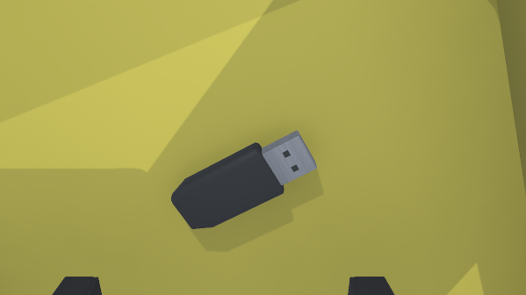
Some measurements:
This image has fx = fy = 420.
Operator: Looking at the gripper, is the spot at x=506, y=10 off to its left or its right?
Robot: Right.
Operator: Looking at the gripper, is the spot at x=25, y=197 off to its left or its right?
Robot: Left.
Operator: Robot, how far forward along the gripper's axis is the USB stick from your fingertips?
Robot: 1.0 cm.
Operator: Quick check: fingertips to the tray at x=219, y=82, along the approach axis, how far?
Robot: 1.8 cm.
